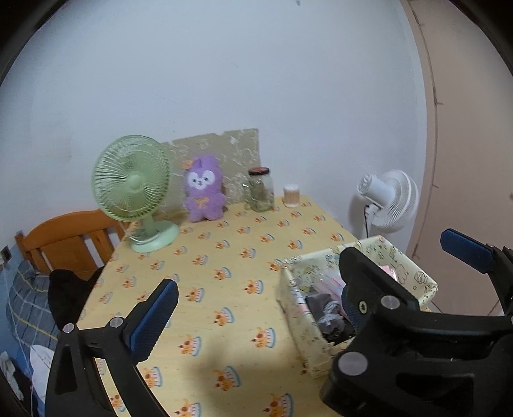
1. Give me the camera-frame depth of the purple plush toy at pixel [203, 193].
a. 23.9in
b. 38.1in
a
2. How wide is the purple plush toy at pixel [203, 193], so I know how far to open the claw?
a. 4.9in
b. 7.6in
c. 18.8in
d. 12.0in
a
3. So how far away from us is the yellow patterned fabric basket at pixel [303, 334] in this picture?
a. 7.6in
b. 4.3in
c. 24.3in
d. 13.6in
a
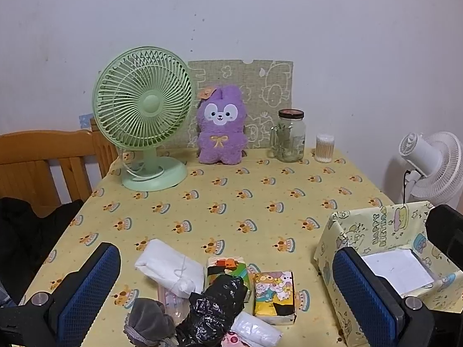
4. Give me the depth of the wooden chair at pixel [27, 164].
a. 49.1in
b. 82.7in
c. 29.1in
c
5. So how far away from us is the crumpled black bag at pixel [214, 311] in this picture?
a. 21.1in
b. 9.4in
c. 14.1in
b
